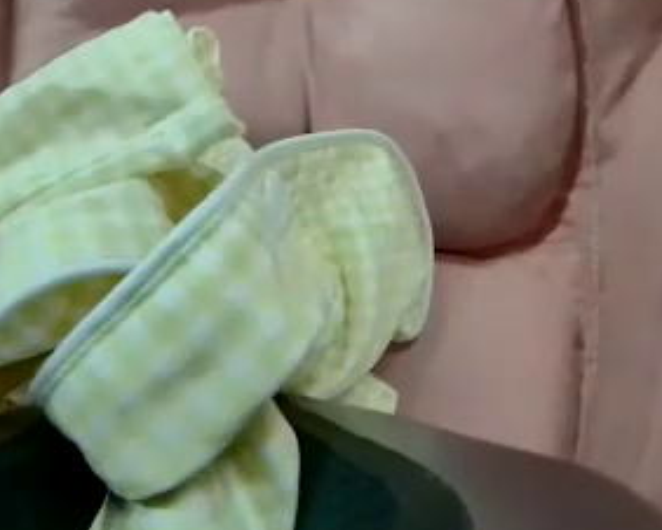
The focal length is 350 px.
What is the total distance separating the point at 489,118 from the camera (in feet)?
0.480

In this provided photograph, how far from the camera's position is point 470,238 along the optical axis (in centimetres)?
17.3

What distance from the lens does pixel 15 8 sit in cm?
13.7

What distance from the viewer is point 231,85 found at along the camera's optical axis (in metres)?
0.174

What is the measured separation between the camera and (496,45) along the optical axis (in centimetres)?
13.4

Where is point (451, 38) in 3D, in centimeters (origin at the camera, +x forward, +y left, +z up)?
(13.7, -5.6, 8.9)

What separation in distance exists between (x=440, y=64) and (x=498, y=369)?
0.401ft

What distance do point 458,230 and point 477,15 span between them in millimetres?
91

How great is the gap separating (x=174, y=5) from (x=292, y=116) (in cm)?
10.3

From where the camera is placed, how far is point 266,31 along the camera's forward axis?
0.165 m

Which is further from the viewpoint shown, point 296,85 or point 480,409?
point 296,85

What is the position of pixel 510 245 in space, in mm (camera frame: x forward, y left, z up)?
(177, -86, 8)

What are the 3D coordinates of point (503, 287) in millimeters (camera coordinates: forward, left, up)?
(167, -77, -11)

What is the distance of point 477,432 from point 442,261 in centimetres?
7.7

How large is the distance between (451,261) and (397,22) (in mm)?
110

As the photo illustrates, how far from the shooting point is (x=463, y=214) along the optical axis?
0.550 feet

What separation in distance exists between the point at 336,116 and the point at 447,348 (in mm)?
113

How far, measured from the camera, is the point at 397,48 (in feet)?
0.475

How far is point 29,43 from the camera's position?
147 mm
